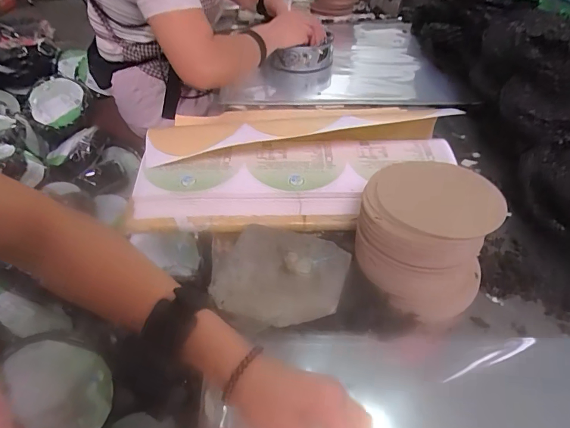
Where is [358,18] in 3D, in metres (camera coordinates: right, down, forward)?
(0.238, -0.634, 1.334)

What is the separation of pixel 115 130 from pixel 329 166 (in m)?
0.88

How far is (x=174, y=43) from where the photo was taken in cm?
79.9

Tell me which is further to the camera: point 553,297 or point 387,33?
point 387,33

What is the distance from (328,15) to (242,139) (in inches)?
36.83

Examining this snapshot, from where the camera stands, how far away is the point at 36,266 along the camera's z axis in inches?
12.57

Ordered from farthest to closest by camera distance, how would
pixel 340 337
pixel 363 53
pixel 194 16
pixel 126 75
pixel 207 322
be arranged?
pixel 363 53
pixel 126 75
pixel 194 16
pixel 340 337
pixel 207 322

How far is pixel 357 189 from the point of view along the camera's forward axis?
59.1cm

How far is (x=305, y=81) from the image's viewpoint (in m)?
1.04

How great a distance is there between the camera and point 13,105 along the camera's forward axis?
1.16 m

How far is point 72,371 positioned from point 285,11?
86.1cm

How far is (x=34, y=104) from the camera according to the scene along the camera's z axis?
44.46 inches

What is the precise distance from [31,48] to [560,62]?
1377 millimetres

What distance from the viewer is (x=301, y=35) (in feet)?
3.28

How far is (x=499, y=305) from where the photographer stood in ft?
1.67

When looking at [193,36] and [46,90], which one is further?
[46,90]

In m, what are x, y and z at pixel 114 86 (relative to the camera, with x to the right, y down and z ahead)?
(-0.432, -0.323, 1.044)

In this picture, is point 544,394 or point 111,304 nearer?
point 111,304

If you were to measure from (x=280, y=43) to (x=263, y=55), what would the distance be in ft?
0.31

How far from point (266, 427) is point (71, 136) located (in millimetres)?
1044

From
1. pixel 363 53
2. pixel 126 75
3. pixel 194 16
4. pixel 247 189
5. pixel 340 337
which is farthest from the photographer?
pixel 363 53

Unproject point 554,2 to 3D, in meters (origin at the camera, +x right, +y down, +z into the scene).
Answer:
(0.619, -0.487, 0.946)

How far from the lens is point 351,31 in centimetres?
129.8
